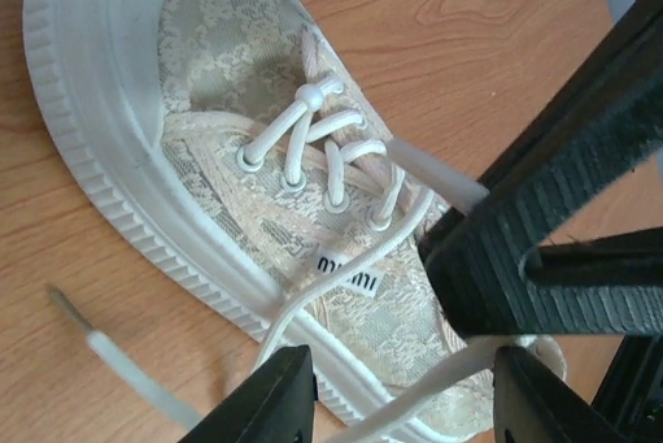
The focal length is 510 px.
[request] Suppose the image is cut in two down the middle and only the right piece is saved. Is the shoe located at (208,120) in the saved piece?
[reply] No.
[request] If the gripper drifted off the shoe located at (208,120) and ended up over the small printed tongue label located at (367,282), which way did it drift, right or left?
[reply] Right.
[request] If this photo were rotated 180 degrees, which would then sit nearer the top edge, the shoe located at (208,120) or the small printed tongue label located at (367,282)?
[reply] The small printed tongue label.
